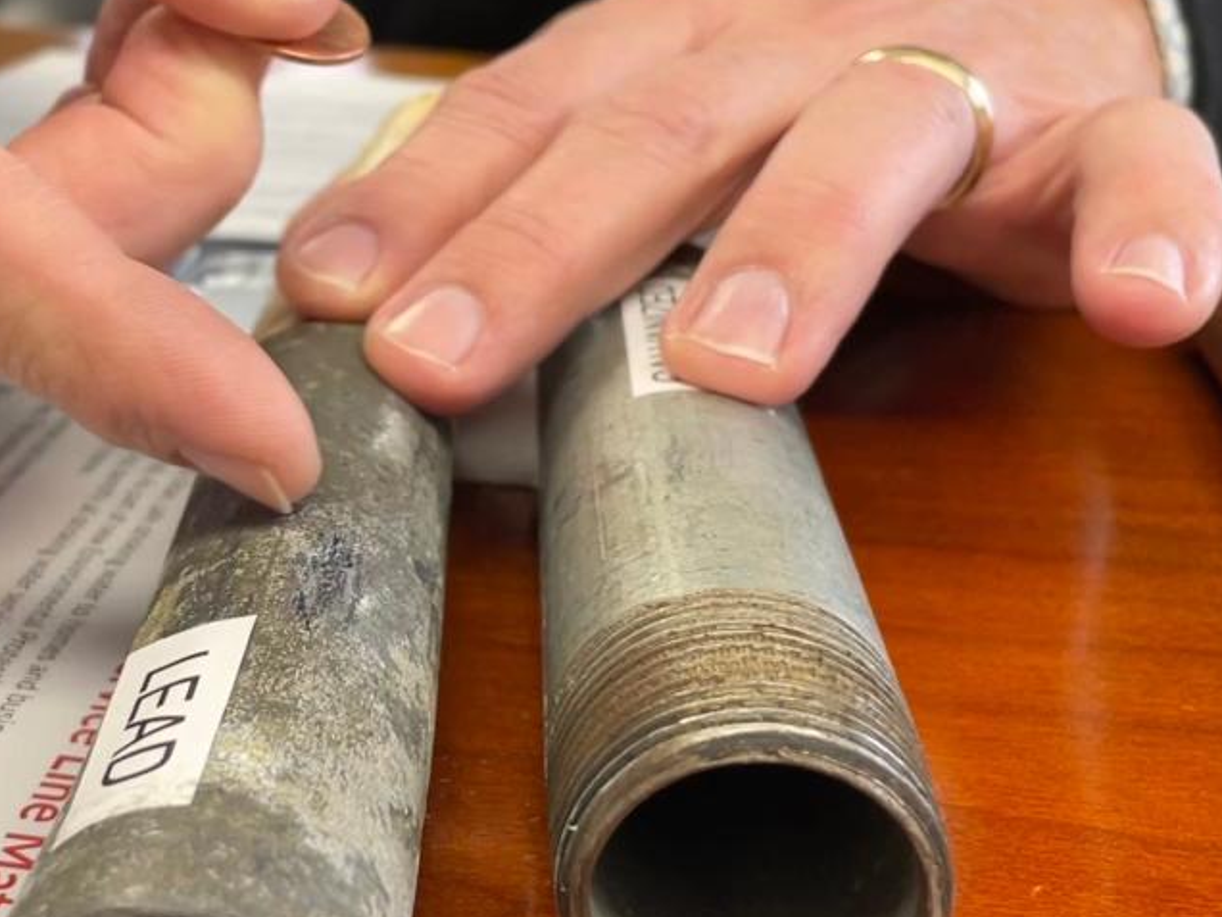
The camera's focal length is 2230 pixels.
the lead pipe at (x=241, y=879)-the gold wedding ring at (x=969, y=95) closer to camera: The lead pipe
dist the lead pipe at (x=241, y=879) to the gold wedding ring at (x=969, y=95): 18.6 cm
